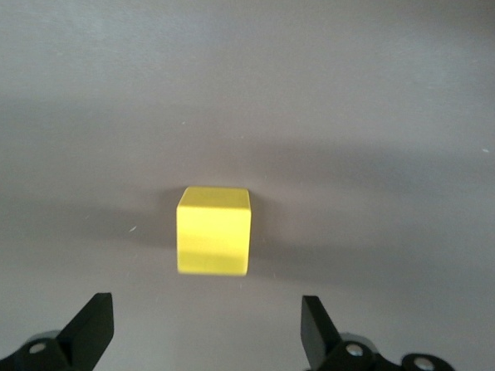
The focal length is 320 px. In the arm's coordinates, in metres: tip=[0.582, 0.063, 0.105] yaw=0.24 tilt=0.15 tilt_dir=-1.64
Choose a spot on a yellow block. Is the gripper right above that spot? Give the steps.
Yellow block: pixel (213, 214)
Going straight down, the gripper lands at: (218, 251)
Offset right in the picture ~ -0.003 m
Offset up in the picture ~ 0.027 m
Picture right, in the arm's axes = (cos(yaw), sin(yaw)) = (cos(0.24), sin(0.24)) = (0.971, 0.238)
Picture up, in the arm's axes = (-sin(yaw), cos(yaw)) = (-0.238, 0.971)
Move = offset right * picture right + offset up * picture up = -0.003 * (0.971, 0.238) + 0.027 * (-0.238, 0.971) = (-0.009, 0.026) m
New position = tip + move = (0.582, 0.063) + (-0.009, 0.026) = (0.573, 0.089) m
Length of the move = sqrt((-0.009)**2 + 0.026**2) = 0.028 m
Lined up (within 0.02 m)? 0.028 >= 0.02, so no
